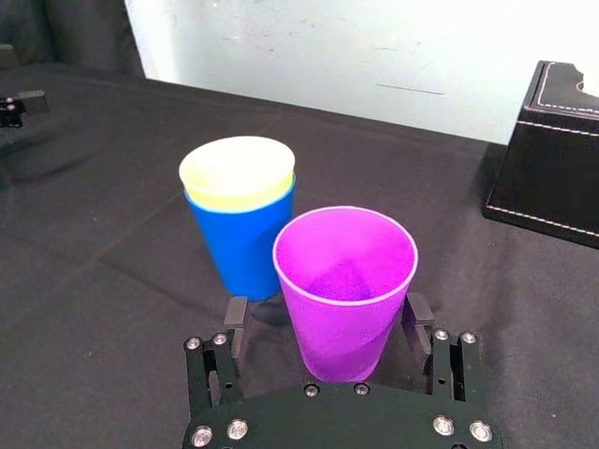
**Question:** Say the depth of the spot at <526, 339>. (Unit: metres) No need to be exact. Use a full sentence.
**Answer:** The range from the camera to the spot at <526, 339> is 0.22m.

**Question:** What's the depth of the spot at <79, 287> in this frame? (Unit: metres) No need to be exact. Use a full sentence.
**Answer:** Seen from the camera, the spot at <79, 287> lies at a depth of 0.26m.

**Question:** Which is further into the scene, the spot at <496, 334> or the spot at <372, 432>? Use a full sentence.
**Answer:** As for the spot at <496, 334> and the spot at <372, 432>, the farther away is the spot at <496, 334>.

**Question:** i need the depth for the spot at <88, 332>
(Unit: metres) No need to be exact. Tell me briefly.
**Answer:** From the lens, the spot at <88, 332> is about 0.23m away.

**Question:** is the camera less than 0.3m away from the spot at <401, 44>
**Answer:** no

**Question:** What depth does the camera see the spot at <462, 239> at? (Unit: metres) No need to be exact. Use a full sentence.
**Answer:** The distance between the lens and the spot at <462, 239> is 0.29m.

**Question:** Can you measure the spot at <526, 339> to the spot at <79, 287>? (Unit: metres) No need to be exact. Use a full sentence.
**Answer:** Measured in 3D, the distance from the spot at <526, 339> to the spot at <79, 287> is 0.30m.

